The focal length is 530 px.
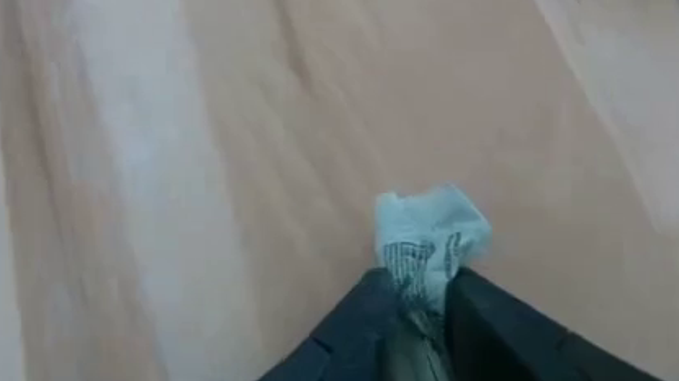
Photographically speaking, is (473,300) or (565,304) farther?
(565,304)

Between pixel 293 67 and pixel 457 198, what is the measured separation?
0.055m

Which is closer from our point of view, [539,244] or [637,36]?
[539,244]

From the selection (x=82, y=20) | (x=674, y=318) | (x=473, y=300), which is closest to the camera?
(x=473, y=300)

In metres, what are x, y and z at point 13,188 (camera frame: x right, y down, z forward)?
(-0.073, 0.000, 0.122)

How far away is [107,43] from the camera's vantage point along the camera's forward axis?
5.43 inches

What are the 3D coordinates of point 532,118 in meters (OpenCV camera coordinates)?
(0.050, -0.019, 0.135)

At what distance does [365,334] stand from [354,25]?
9.4 cm

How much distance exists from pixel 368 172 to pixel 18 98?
86 mm

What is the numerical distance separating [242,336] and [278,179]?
0.119ft

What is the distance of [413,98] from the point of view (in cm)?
13.5

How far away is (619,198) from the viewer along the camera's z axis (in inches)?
5.00

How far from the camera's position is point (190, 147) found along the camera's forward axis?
128mm

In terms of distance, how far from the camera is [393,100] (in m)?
0.135

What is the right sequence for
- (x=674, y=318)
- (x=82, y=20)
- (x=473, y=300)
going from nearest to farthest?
(x=473, y=300) < (x=674, y=318) < (x=82, y=20)

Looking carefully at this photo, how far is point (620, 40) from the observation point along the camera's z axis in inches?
5.72

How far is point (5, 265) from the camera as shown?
0.116m

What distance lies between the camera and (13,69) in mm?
134

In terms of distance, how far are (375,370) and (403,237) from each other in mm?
45

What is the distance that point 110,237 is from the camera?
0.390 ft

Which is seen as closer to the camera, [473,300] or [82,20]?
[473,300]

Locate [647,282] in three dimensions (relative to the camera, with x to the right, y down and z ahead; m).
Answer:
(0.072, 0.021, 0.120)

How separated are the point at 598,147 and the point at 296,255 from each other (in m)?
0.081
